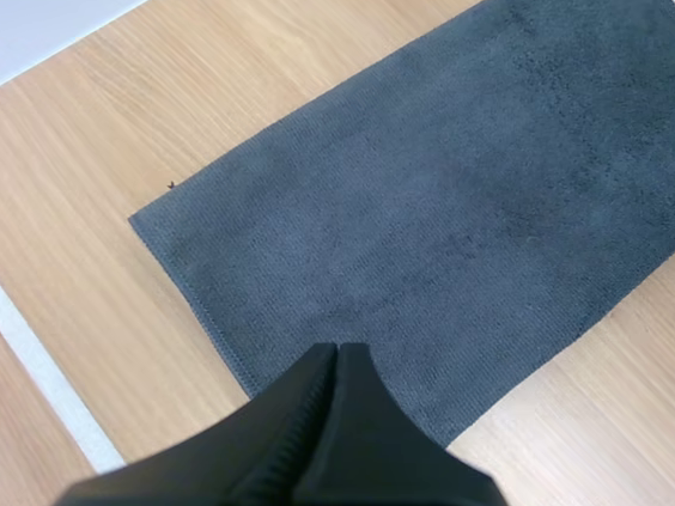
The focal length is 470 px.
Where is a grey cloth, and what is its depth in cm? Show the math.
Position in the image: (455, 211)
Edge pixels: (384, 59), (575, 338)
Size in the image = sqrt((575 - 384)^2 + (338 - 59)^2) = 338 px
Real size: about 19.6 cm
Distance from the camera = focal length * real size / size in the image = 470 * 19.6 / 338 = 27.3 cm
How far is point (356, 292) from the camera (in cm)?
24.6
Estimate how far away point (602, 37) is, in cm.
29.1
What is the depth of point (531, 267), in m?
0.254
